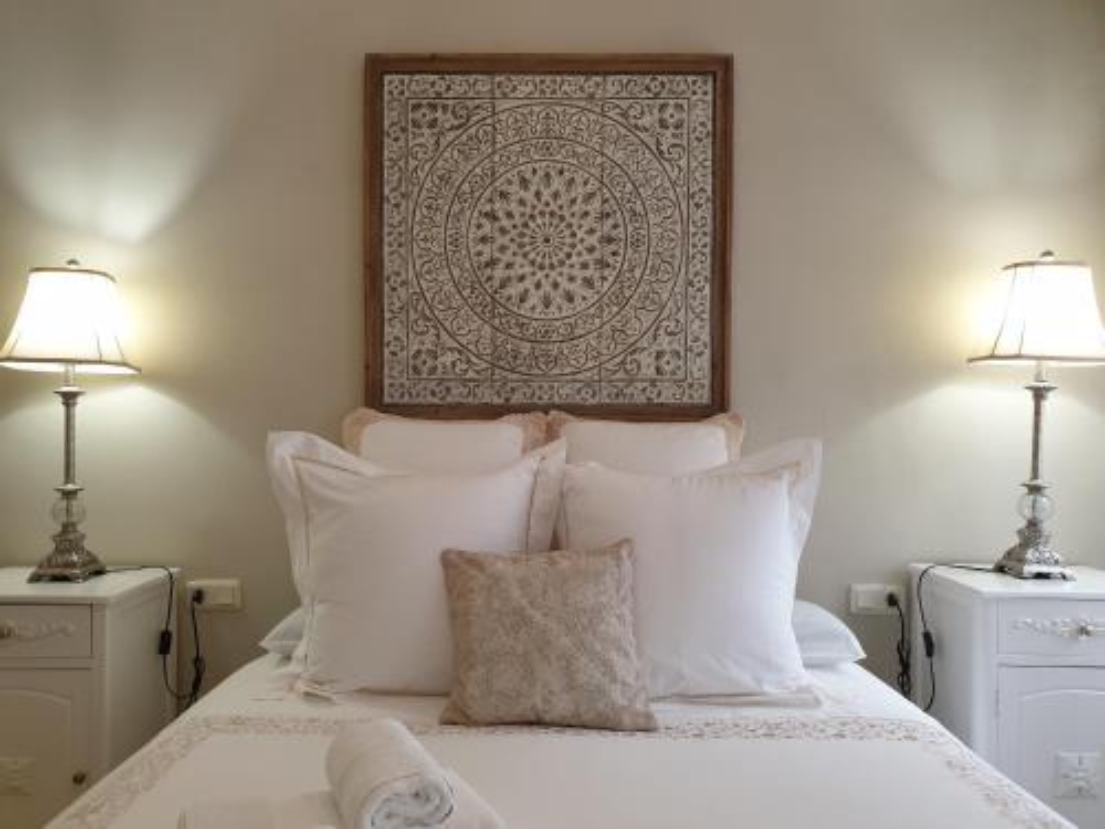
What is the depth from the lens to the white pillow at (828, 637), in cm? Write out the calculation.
Edge pixels: (796, 640), (859, 640)
Real size across the line of sight ≈ 13.6 cm
Size in pixels = 859 − 796 = 63 px
Focal length ≈ 920 px
Depth = focal length × real size / size in pixels = 920 × 13.6 / 63 = 198.6 cm
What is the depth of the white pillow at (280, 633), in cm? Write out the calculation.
Edge pixels: (302, 608), (265, 651)
Real size across the line of sight ≈ 12.2 cm
Size in pixels = √((302 − 265)² + (651 − 608)²) = 57 px
Depth = focal length × real size / size in pixels = 920 × 12.2 / 57 = 196.9 cm
